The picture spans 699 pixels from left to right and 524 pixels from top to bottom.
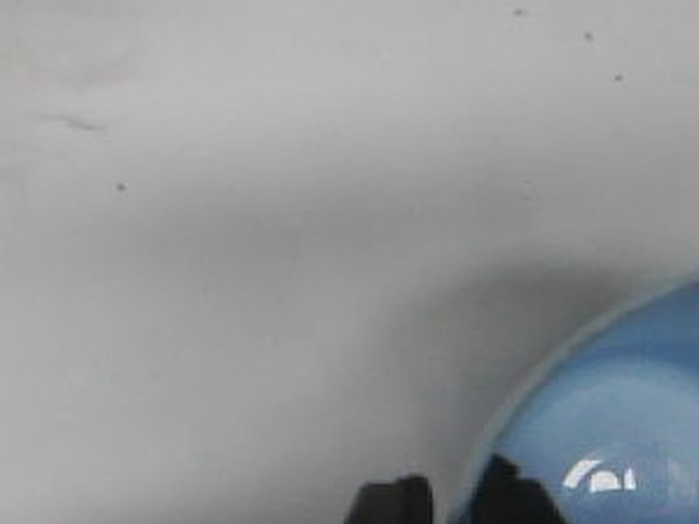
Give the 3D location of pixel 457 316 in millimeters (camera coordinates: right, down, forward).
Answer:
(19, 10, 201)

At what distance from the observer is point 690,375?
0.182 m

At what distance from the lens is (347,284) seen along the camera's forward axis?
0.653 ft

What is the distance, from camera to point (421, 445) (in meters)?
0.199

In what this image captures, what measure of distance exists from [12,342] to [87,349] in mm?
12

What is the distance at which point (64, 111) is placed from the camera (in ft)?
0.643

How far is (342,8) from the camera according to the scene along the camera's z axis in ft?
0.660

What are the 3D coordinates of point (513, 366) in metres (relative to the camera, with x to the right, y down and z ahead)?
(0.029, 0.018, 0.201)

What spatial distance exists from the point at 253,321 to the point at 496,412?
4.4cm

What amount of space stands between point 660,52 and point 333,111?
0.199 ft

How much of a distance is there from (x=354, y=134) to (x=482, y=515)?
10.0cm

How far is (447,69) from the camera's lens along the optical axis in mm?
202

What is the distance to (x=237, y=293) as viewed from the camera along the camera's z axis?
19.7 cm

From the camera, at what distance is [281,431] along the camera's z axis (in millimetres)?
197

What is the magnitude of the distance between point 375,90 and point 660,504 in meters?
0.086

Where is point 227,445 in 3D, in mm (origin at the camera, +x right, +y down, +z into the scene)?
(-20, 31, 196)

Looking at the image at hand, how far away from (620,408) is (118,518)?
85mm

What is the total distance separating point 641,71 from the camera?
205 millimetres
